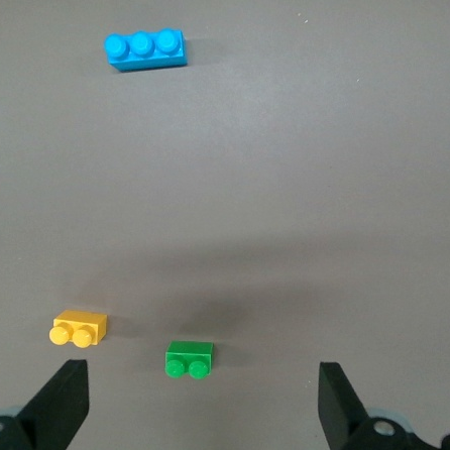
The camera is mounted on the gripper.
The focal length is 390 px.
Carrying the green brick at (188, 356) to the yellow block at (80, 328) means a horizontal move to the left in the frame.
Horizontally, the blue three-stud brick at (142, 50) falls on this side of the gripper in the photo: left
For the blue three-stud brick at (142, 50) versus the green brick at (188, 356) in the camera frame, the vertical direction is up.
